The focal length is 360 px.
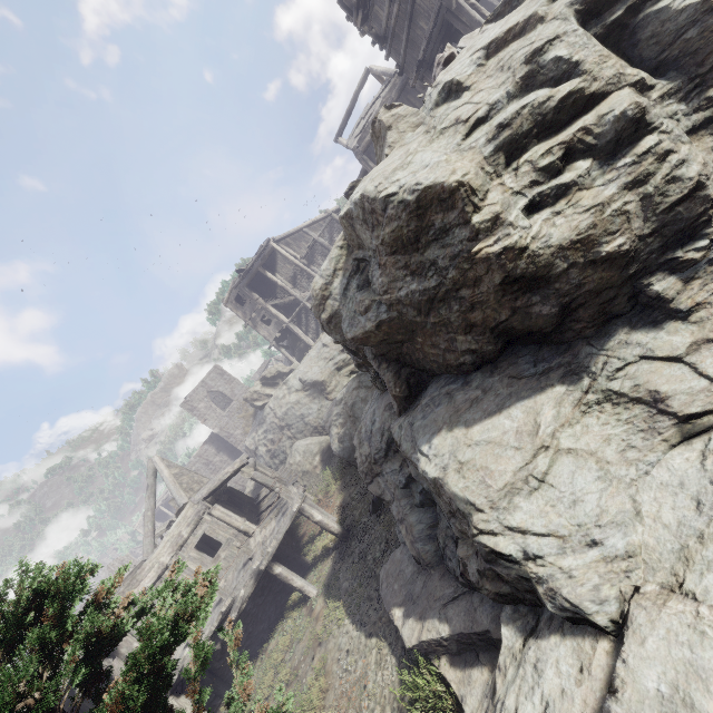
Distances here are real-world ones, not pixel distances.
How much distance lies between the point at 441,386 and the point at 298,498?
8821 millimetres

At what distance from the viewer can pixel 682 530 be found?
350 cm

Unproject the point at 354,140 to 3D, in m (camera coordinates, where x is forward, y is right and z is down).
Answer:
(23.64, -0.11, -14.30)

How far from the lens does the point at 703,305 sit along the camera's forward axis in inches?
164

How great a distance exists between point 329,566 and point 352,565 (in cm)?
203

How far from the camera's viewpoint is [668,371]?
416cm

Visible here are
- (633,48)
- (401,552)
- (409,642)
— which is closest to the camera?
(633,48)

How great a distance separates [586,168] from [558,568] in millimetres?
4685

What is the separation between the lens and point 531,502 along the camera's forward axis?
441 centimetres

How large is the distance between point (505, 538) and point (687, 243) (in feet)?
13.7

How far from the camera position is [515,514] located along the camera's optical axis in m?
4.39

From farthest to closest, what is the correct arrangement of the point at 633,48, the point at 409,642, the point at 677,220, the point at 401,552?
1. the point at 401,552
2. the point at 409,642
3. the point at 633,48
4. the point at 677,220

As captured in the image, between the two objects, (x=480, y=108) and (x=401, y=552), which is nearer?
(x=480, y=108)

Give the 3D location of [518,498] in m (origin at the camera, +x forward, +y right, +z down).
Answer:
(4.45, 2.02, 1.77)

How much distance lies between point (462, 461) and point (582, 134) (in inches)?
175

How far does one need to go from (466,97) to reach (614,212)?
275 cm

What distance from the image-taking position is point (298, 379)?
85.7ft

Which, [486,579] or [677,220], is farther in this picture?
[486,579]

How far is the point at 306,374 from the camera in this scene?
25609 mm

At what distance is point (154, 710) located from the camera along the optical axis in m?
5.50

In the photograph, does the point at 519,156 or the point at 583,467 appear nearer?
the point at 583,467

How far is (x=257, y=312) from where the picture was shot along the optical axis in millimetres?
31203

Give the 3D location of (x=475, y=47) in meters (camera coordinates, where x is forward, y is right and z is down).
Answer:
(5.47, 1.82, -4.75)
